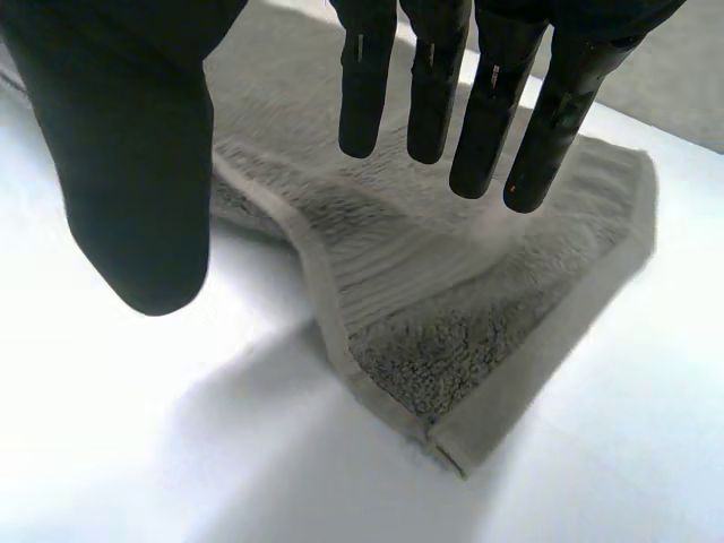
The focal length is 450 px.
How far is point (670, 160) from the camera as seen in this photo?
19.99 inches

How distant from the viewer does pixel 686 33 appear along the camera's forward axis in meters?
0.506

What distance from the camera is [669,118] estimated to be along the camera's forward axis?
54.9 cm

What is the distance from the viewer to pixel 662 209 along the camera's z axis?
439 mm

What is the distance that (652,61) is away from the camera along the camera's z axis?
0.534 meters

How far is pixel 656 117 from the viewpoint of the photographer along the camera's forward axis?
55.6cm

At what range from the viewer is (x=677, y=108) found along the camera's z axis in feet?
1.772

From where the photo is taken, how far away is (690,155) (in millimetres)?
521

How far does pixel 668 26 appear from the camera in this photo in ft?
1.681
